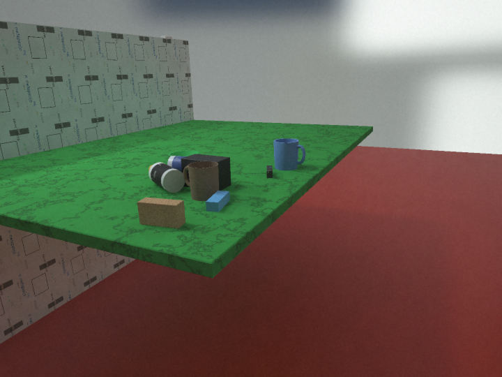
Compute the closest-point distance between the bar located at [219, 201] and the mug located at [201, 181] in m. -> 0.007
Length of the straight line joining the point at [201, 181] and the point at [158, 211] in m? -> 0.166
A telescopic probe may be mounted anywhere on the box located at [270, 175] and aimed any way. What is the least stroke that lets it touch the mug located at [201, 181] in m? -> 0.189
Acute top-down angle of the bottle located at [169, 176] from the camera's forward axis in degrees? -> 33
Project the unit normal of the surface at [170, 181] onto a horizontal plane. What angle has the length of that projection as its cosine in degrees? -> 0
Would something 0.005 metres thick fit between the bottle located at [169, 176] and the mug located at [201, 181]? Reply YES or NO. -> YES
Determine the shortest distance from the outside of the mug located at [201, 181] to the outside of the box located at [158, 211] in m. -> 0.131
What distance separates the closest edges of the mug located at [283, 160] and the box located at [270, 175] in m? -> 0.034
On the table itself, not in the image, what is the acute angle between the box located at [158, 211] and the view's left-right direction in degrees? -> 17
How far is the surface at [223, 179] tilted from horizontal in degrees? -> 90
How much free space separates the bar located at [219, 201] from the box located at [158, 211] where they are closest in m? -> 0.075
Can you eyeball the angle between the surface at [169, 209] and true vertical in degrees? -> 1
